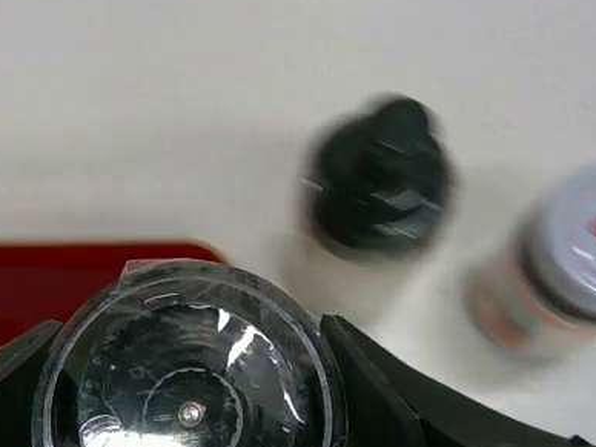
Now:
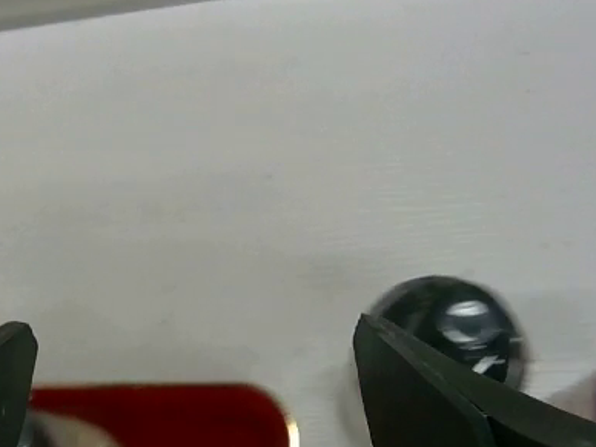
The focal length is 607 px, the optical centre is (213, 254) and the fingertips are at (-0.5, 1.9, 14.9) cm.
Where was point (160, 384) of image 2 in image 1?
[112, 238]
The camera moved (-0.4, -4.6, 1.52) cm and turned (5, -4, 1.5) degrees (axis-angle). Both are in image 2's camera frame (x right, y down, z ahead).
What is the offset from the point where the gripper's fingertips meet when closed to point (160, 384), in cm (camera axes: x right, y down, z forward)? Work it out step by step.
Match in image 1: (112, 238)
Lens distortion: small
Without the rotation = (112, 238) rotated by (-5, 4, -1.5) degrees = (155, 293)
Disparity in y = 293 - 384 = -91 px
Pixels from centre = 293 - 254 = 39 px
Depth = (focal length * move down - pixels from centre * move ahead) / disparity = (607 * (-4.6) - 39 * 1.52) / (-91) = (-2792.2 - 59.28) / (-91) = -2851.48 / (-91) = 31.3 cm
Right of the camera = (x - centre x) * depth / focal length = (160 - 213) * 31.3 / 607 = -2.7 cm
Down from the camera = (y - centre y) * depth / focal length = (384 - 254) * 31.3 / 607 = 6.7 cm
From the fingertips = (right, down, depth) - fingertips = (-2.7, 6.7, 31.3) - (-0.5, 1.9, 14.9) = (-2.2, 4.8, 16.4) cm
Between the fingers? no
